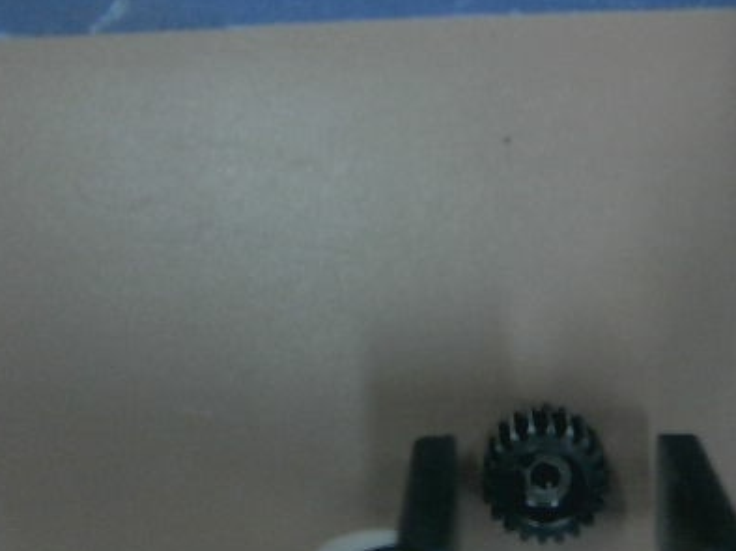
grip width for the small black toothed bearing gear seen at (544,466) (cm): 2
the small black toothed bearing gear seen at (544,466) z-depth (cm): 15
